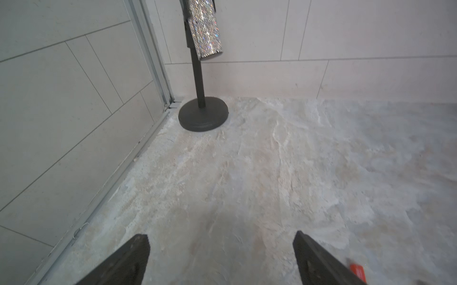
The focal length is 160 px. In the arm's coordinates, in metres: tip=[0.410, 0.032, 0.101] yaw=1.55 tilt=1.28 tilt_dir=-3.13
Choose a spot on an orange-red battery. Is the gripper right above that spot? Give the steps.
Orange-red battery: at (357, 267)
Where the gripper would land: (231, 273)
Error right in the picture ≈ 0.119 m
Error up in the picture ≈ 0.001 m
Picture right, in the arm's axes = (cos(yaw), sin(yaw)) = (cos(1.55), sin(1.55)) = (0.021, 1.000)
Picture up, in the arm's axes = (-sin(yaw), cos(yaw)) = (-1.000, 0.021)
Move = error right * picture right + error up * picture up = 0.119 * (0.021, 1.000) + 0.001 * (-1.000, 0.021) = (0.001, 0.119) m
Target = tip + move = (0.410, 0.032) + (0.001, 0.119) = (0.411, 0.151) m
Distance to move = sqrt(0.001^2 + 0.119^2) = 0.119 m
Lined up (within 0.02 m)? 0.119 >= 0.02, so no
